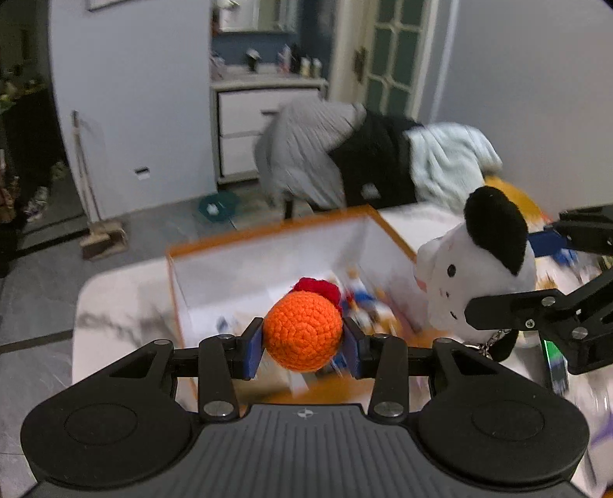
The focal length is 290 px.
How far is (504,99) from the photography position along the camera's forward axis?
2.513 ft

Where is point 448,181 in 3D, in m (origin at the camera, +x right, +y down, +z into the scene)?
(0.369, -0.177, 0.675)

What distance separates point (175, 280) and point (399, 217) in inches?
19.43

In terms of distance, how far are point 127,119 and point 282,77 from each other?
1.07 m

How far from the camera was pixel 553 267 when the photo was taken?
50.6cm

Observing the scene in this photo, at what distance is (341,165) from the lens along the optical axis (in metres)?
0.88

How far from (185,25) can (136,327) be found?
1553 mm

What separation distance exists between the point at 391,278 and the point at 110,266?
1575 millimetres

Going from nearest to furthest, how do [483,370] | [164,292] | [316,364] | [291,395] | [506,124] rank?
1. [483,370]
2. [316,364]
3. [291,395]
4. [164,292]
5. [506,124]

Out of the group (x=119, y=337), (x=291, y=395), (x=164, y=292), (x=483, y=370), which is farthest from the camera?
(x=164, y=292)

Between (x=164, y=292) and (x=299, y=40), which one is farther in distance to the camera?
(x=299, y=40)

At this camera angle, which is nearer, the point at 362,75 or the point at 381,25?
the point at 381,25

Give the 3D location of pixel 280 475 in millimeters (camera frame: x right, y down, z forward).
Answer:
(-5, 41, 41)

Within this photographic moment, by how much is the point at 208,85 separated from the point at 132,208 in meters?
0.92

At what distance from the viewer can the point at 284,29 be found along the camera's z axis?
1.80 metres

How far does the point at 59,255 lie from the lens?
139.1 cm

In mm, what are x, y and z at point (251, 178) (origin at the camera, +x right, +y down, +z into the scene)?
(-392, -505, 2006)

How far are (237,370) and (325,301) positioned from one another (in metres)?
0.06

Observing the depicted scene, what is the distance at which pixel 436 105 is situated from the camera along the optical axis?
106.9cm

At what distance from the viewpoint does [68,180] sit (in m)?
2.11

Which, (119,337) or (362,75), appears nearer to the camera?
(119,337)

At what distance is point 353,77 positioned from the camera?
5.591ft

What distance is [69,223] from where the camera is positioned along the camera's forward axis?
64.10 inches
